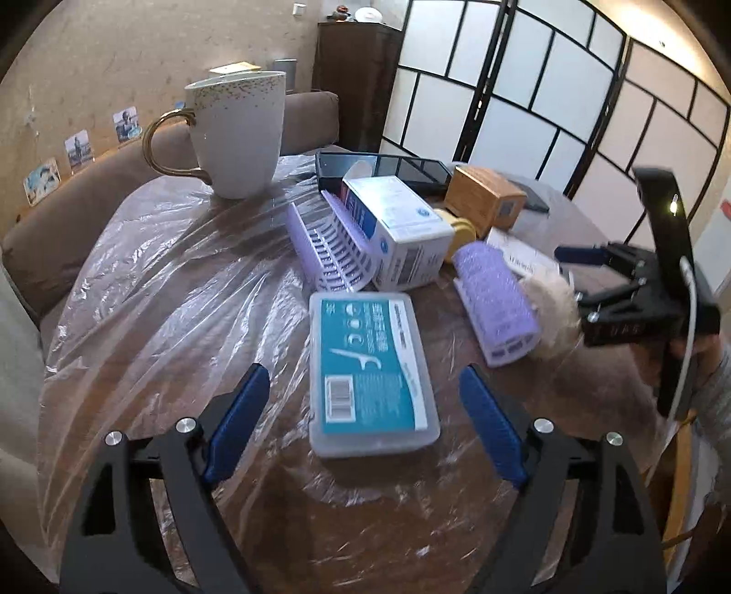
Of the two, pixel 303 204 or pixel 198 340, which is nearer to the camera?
pixel 198 340

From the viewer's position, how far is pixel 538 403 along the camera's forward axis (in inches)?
5.48

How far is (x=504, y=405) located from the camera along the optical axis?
7.9 centimetres

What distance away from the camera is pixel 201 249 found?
7.15 inches

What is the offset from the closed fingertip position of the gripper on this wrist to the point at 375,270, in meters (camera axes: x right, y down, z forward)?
(0.008, -0.051, 0.034)

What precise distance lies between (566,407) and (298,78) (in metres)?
1.98

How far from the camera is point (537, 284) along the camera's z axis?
0.14m

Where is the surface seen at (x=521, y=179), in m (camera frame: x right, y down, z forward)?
(0.270, -0.200, 0.390)

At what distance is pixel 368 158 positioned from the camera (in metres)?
0.28

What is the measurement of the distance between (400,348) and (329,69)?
1.96m

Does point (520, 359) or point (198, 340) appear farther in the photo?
point (520, 359)

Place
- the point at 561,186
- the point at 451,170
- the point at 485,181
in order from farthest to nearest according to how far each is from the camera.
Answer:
the point at 561,186, the point at 451,170, the point at 485,181

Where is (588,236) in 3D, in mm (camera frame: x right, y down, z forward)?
(341, -92, 314)

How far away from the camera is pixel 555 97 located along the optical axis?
2.841ft

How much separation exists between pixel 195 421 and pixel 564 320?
174mm

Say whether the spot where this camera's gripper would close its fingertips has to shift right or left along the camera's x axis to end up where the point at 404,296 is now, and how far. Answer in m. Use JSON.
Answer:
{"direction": "right", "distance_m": 0.022}

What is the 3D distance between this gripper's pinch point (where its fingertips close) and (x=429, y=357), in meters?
0.04

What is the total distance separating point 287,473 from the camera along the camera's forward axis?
4.03 inches

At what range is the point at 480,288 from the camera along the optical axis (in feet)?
0.48

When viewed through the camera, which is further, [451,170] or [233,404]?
[451,170]

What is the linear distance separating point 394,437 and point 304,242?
0.11 meters

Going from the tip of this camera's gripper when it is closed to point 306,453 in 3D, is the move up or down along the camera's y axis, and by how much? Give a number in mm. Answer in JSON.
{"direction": "down", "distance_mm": 34}

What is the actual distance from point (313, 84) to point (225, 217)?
6.197ft

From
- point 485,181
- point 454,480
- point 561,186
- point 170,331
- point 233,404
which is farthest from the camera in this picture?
point 561,186

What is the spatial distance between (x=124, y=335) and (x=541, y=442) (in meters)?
0.21

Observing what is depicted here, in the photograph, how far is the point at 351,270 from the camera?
18.0 centimetres

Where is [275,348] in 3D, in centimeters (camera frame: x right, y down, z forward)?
(-4.6, 2.7, 14.3)
